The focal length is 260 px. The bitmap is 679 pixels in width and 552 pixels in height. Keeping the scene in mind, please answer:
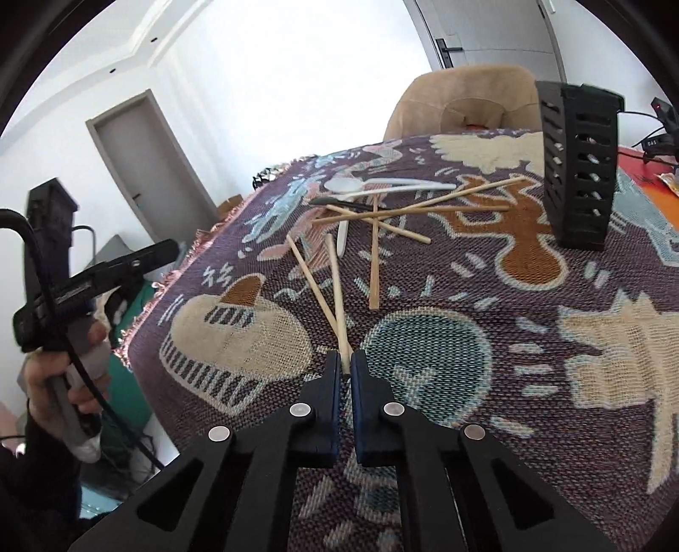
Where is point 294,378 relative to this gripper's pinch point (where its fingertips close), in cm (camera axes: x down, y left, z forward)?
(1.9, 3.3, 3.1)

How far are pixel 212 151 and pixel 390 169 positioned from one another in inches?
101.98

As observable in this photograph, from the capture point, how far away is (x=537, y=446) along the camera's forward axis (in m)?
0.08

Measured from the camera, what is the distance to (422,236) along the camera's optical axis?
0.700 feet

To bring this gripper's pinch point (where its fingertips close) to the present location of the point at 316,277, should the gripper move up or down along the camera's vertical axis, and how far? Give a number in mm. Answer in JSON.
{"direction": "up", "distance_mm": 49}

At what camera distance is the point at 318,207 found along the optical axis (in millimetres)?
347

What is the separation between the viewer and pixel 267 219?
38.8 centimetres

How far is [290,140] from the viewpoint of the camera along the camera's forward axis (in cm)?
184.8

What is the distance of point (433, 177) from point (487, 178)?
0.238 feet

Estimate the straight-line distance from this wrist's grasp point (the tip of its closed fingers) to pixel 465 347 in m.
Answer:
0.07

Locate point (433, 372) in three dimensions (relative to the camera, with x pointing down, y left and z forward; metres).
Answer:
(0.042, -0.048, 0.129)

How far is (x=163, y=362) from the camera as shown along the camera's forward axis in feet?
0.75

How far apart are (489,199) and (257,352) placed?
0.842ft

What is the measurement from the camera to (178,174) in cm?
212.6

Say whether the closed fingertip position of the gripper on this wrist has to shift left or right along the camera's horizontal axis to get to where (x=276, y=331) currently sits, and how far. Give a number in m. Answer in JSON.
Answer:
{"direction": "left", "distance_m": 0.053}

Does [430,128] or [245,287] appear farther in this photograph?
[430,128]

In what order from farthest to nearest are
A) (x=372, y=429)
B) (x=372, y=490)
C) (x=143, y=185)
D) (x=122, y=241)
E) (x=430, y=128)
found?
(x=143, y=185)
(x=122, y=241)
(x=430, y=128)
(x=372, y=490)
(x=372, y=429)

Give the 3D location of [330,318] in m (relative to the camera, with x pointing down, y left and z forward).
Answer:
(0.017, 0.009, 0.177)

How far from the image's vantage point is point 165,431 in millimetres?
159

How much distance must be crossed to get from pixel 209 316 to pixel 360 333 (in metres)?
0.17

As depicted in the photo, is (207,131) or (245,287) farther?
(207,131)

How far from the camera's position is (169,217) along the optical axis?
7.025 ft

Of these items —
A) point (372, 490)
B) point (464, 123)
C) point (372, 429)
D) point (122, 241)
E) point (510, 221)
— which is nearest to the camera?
point (372, 429)

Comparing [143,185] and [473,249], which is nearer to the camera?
[473,249]

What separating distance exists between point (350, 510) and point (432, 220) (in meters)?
0.23

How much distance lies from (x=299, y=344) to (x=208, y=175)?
9.800ft

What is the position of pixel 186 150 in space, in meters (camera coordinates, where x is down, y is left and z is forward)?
(-1.580, 1.740, 2.205)
